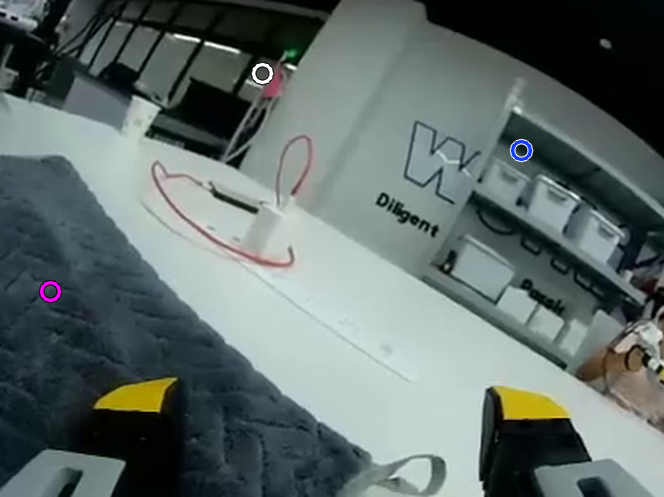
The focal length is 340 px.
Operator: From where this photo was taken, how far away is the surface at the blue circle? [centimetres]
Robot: 215
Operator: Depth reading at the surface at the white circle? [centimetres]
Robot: 335
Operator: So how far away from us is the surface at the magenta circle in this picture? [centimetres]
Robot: 11
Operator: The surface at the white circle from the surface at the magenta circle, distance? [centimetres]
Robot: 384
